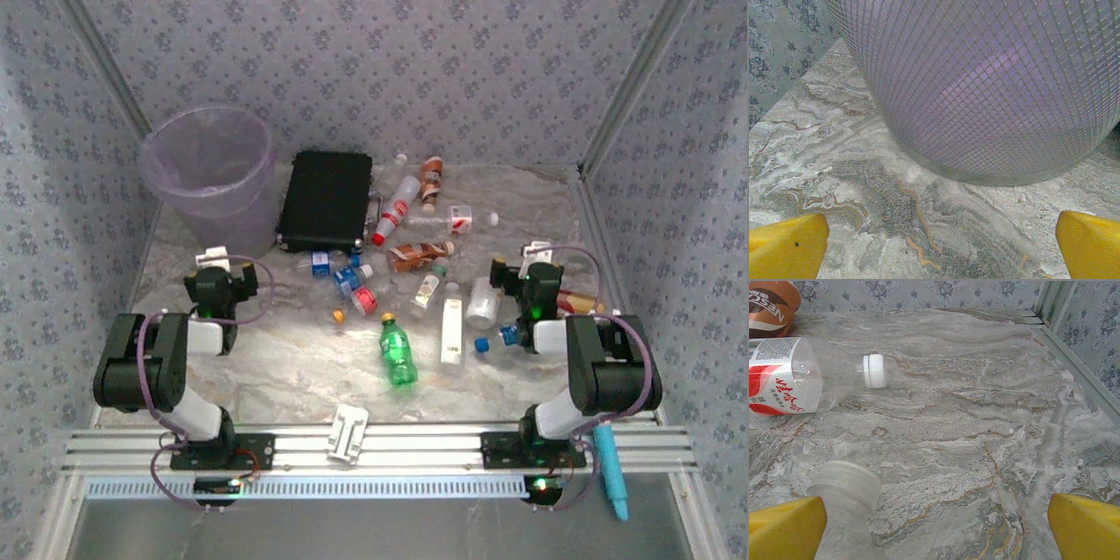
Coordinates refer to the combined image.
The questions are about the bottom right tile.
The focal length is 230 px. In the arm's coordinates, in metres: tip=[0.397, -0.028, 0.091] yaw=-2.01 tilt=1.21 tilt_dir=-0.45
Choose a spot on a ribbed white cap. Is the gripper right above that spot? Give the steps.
Ribbed white cap: pixel (874, 371)
Going straight down, the gripper lands at: (935, 553)
Error right in the picture ~ -0.056 m
Error up in the picture ~ 0.137 m
Picture right, in the arm's axes = (cos(yaw), sin(yaw)) = (cos(-2.01), sin(-2.01)) = (-0.425, -0.905)
Picture up, in the arm's axes = (-sin(yaw), cos(yaw)) = (0.905, -0.425)
Move = error right * picture right + error up * picture up = -0.056 * (-0.425, -0.905) + 0.137 * (0.905, -0.425) = (0.148, -0.008) m
Target = tip + move = (0.397, -0.028) + (0.148, -0.008) = (0.545, -0.036) m
Length of the move = sqrt(0.148**2 + (-0.008)**2) = 0.148 m
Lined up (within 0.02 m)? 0.148 >= 0.02, so no
